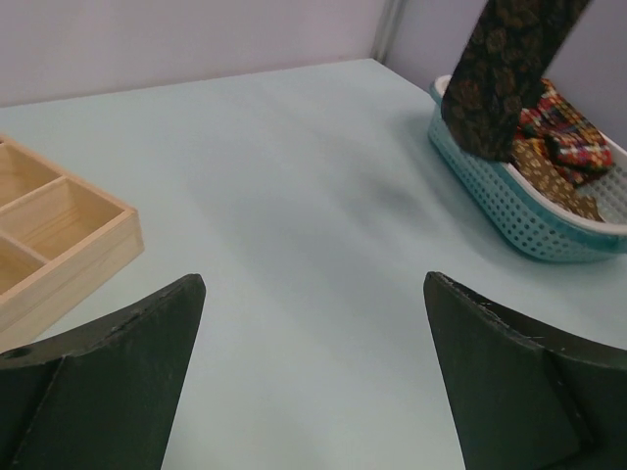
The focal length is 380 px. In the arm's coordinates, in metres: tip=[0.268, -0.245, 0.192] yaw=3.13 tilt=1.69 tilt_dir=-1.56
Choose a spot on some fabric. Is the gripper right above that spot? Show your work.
Fabric: pixel (519, 34)
Going straight down, the gripper lands at: (265, 435)
Gap right in the picture ≈ 0.156 m
Gap up in the picture ≈ 0.221 m
Picture right, in the arm's axes = (cos(yaw), sin(yaw)) = (cos(3.13), sin(3.13)) = (-1.000, 0.012)
Picture up, in the arm's axes = (-sin(yaw), cos(yaw)) = (-0.012, -1.000)
Move = gap right × picture right + gap up × picture up = 0.156 × (-1.000, 0.012) + 0.221 × (-0.012, -1.000) = (-0.159, -0.219) m
New position = tip + move = (0.268, -0.245) + (-0.159, -0.219) = (0.109, -0.464) m
Length of the move = √((-0.159)² + (-0.219)²) = 0.271 m
Lined up (within 0.02 m)? 0.271 ≥ 0.02, so no
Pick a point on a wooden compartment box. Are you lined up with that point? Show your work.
Wooden compartment box: pixel (69, 235)
Going straight down, the gripper lands at: (265, 435)
Gap right in the picture ≈ -0.203 m
Gap up in the picture ≈ 0.164 m
Picture right, in the arm's axes = (cos(yaw), sin(yaw)) = (cos(3.13), sin(3.13)) = (-1.000, 0.012)
Picture up, in the arm's axes = (-sin(yaw), cos(yaw)) = (-0.012, -1.000)
Move = gap right × picture right + gap up × picture up = -0.203 × (-1.000, 0.012) + 0.164 × (-0.012, -1.000) = (0.201, -0.166) m
New position = tip + move = (0.268, -0.245) + (0.201, -0.166) = (0.469, -0.411) m
Length of the move = √(0.201² + (-0.166)²) = 0.261 m
Lined up (within 0.02 m)? 0.261 ≥ 0.02, so no
